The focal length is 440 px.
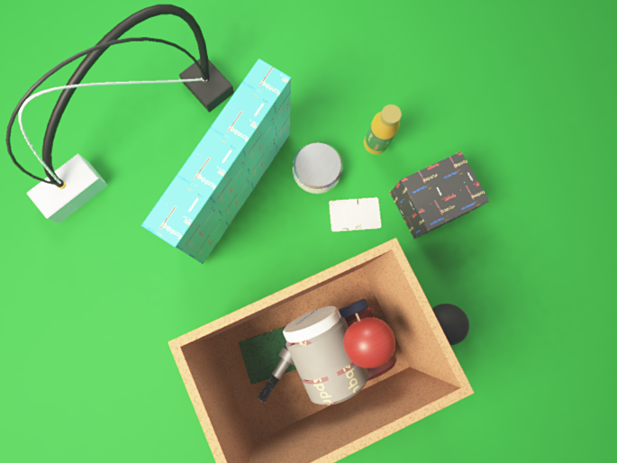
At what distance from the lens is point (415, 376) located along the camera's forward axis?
2.170 feet

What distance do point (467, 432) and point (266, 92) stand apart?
0.61m

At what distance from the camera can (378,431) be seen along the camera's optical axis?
1.664 feet

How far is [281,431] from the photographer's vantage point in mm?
687

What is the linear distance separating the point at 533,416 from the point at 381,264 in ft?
1.25

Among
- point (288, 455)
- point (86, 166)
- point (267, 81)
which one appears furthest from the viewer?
point (86, 166)

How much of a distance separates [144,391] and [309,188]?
0.43m

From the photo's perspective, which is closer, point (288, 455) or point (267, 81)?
point (288, 455)

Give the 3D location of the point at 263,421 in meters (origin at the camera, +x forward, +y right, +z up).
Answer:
(0.705, -0.073, -0.304)

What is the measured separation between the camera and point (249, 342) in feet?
2.30

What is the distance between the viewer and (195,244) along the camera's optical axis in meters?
0.64

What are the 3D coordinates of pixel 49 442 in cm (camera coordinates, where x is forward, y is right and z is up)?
(68.4, -41.1, -33.5)

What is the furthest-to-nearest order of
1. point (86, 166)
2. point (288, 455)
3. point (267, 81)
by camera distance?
point (86, 166), point (267, 81), point (288, 455)

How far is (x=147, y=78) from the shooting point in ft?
2.65

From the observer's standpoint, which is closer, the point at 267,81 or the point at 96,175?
the point at 267,81

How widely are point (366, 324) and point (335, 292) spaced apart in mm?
197

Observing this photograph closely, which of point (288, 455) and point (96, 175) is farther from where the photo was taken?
point (96, 175)

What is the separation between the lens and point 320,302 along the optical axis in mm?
746

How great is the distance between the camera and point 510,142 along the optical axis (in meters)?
0.82

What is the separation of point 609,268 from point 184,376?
0.72m

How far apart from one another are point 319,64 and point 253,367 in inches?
21.69

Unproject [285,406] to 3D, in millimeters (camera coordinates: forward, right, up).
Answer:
(711, -38, -283)

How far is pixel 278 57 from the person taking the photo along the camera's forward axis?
2.719 feet
